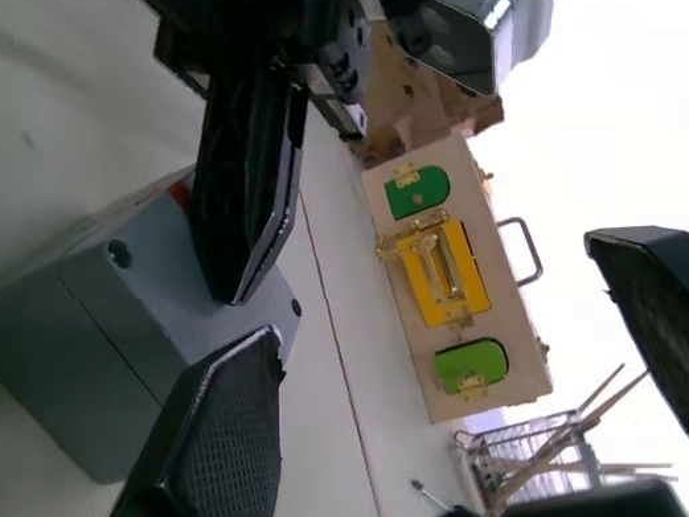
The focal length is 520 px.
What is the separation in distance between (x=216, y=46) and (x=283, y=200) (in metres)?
0.043

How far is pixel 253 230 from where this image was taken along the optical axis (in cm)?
13.9

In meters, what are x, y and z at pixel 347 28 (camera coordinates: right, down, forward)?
(0.001, -0.061, 0.140)

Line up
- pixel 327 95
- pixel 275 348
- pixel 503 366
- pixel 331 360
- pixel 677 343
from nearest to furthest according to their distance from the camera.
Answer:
pixel 677 343 → pixel 275 348 → pixel 327 95 → pixel 331 360 → pixel 503 366

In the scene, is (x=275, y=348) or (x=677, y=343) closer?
(x=677, y=343)

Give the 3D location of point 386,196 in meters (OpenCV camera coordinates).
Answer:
(0.048, -0.068, 0.569)

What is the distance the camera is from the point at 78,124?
0.178 metres

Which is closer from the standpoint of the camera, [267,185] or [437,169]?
[267,185]

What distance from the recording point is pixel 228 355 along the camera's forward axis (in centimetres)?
8.9

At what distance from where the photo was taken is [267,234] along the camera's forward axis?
0.144 m

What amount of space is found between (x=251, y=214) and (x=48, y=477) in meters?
0.081

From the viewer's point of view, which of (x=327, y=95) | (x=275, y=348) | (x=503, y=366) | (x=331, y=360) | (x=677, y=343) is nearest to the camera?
(x=677, y=343)

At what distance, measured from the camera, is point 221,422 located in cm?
7.8

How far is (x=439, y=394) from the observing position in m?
0.525

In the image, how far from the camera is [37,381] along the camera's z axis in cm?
12.1

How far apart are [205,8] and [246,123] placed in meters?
0.029

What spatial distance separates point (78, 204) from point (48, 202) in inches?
0.50

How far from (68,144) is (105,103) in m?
0.028

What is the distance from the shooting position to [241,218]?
13.7 cm

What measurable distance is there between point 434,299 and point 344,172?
15.8 cm

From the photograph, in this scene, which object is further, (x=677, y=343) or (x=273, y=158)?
(x=273, y=158)

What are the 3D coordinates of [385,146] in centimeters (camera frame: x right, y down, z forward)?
(5.0, -13.3, 62.1)

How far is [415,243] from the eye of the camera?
1.764 ft
